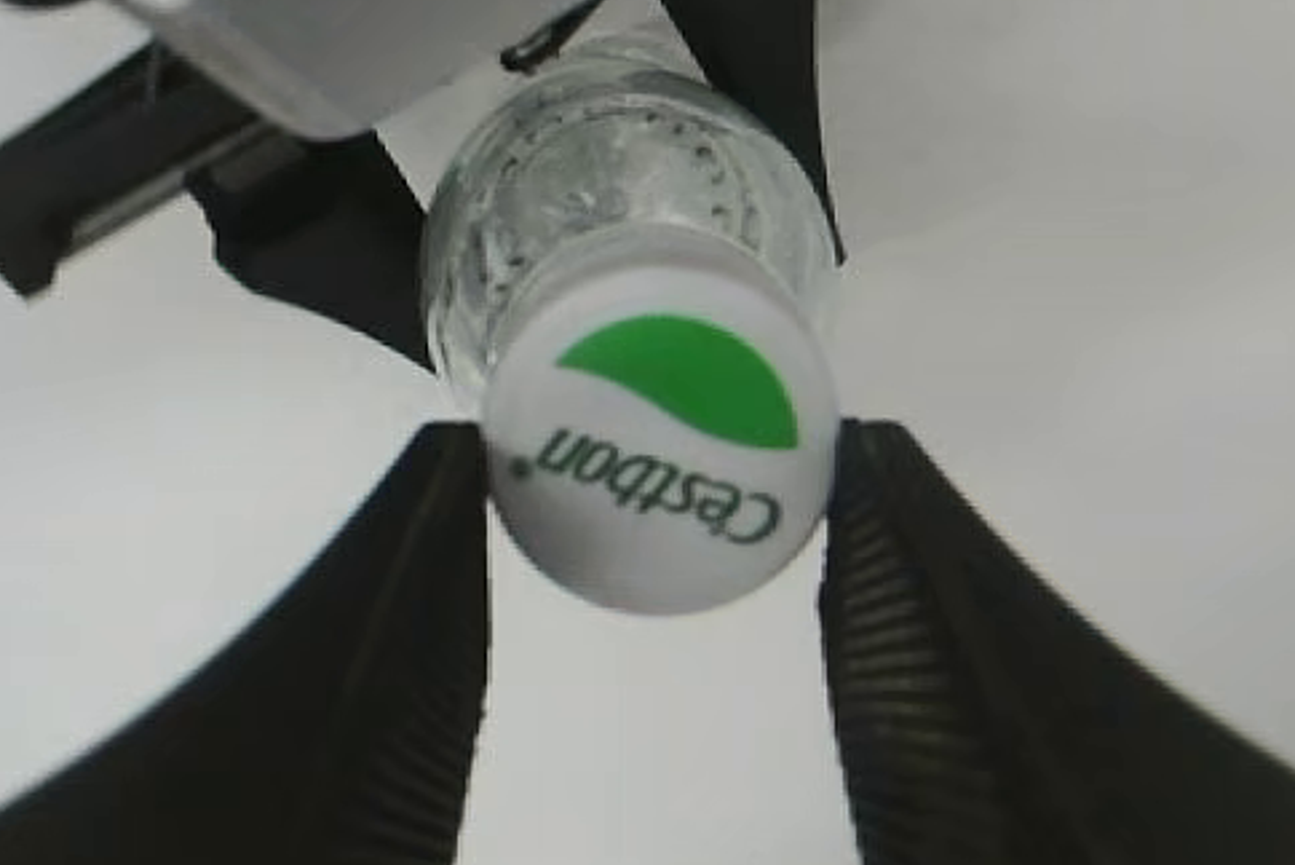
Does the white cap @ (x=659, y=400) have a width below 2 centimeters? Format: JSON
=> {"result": false}
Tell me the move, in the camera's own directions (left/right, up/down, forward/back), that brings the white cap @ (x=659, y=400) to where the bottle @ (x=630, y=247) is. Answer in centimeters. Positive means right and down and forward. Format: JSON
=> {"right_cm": -0.3, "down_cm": -1.3, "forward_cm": 0.8}
